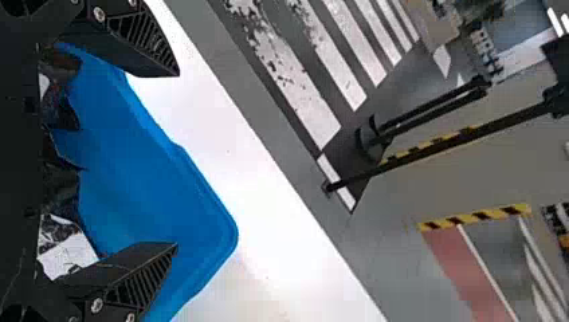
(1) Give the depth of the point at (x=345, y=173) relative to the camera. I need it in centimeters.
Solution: 205.1 cm.
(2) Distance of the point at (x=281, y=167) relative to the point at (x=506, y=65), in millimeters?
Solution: 12269 mm.
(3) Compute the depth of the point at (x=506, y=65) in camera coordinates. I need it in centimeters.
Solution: 1029.0 cm.
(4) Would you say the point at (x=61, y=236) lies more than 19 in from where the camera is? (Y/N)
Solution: N.
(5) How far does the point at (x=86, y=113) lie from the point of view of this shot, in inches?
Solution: 11.5 in.
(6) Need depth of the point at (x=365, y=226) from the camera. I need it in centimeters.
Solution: 198.5 cm.
